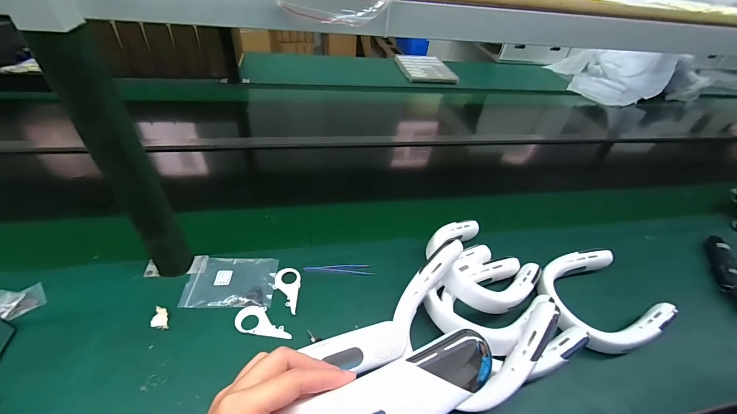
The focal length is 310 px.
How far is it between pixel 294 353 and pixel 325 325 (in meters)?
0.280

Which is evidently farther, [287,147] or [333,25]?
[287,147]

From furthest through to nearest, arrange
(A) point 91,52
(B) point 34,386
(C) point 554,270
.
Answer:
(C) point 554,270, (B) point 34,386, (A) point 91,52

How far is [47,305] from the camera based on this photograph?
508 mm

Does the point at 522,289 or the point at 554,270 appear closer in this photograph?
the point at 522,289

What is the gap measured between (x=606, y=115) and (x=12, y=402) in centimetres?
261.7

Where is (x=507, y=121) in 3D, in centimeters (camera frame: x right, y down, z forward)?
(96.6, -59.6, 218.3)

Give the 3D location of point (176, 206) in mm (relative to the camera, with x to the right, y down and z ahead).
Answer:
(-972, -1, 1589)

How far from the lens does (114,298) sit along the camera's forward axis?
0.525 metres

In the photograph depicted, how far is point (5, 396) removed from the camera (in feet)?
1.324

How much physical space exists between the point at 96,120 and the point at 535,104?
219.8 cm

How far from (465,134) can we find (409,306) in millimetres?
2058

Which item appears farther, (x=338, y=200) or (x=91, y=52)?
(x=338, y=200)

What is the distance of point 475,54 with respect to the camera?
6.559ft

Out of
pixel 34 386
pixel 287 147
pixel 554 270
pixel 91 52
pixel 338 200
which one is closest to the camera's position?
pixel 91 52

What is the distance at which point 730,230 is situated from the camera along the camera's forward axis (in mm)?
886

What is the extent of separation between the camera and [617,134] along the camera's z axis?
1880 mm

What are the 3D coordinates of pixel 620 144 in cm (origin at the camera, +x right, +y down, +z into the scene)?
(158.1, -39.5, 197.1)

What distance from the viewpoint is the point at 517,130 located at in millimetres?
2220

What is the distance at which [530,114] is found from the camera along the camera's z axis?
2086 mm

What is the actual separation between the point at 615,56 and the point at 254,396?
7.559 feet

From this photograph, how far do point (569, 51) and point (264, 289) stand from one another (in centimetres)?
210.2

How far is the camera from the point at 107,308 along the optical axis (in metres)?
0.511
